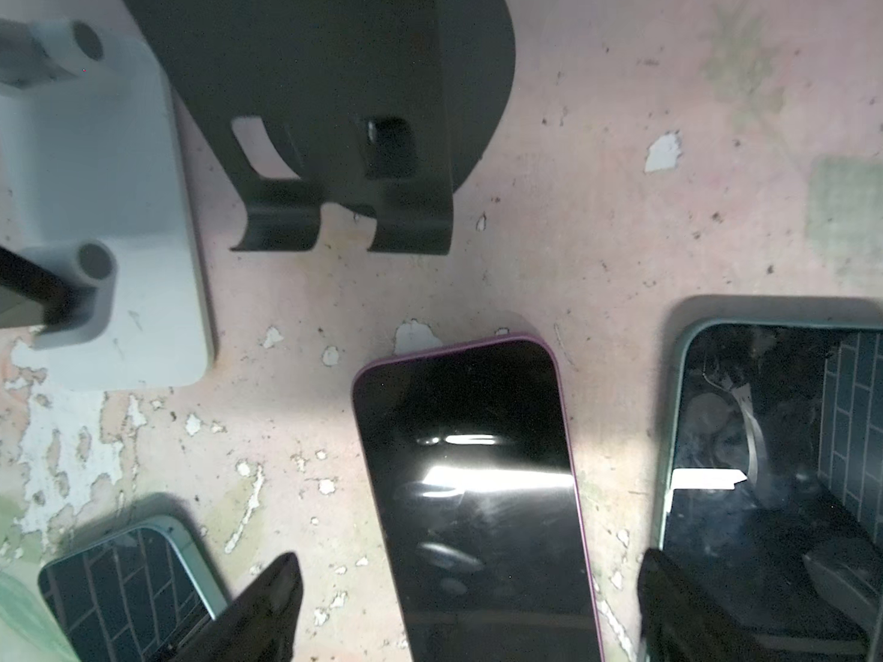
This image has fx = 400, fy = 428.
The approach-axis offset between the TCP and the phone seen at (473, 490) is 5 cm.
